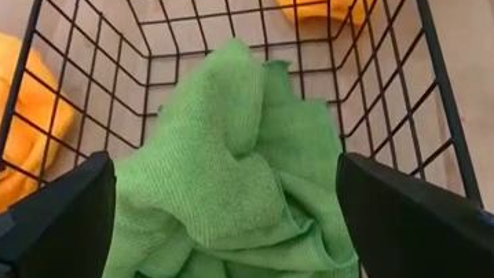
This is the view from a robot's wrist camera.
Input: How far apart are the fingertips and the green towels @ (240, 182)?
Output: 115 millimeters
